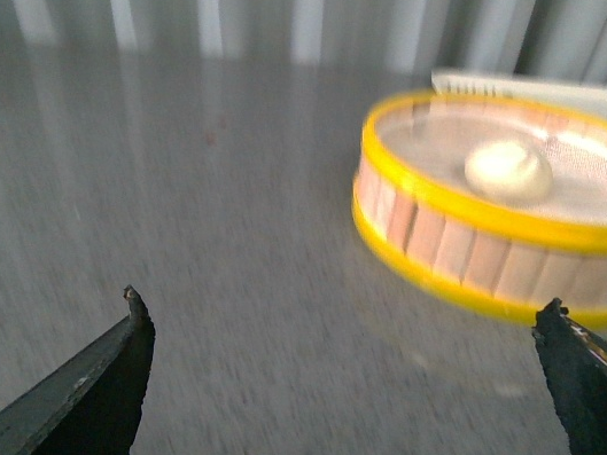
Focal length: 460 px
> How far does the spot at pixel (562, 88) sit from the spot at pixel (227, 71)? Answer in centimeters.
It comes to 50.7 cm.
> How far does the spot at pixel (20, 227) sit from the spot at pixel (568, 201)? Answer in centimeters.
It comes to 38.3 cm.
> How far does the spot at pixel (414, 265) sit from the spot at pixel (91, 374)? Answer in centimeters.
It comes to 22.6 cm.
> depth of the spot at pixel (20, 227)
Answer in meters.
0.306 m.
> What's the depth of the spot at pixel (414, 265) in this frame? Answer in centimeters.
The camera is 27.7 cm from the spot at pixel (414, 265).
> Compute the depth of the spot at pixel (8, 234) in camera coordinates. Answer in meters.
Depth: 0.299 m.
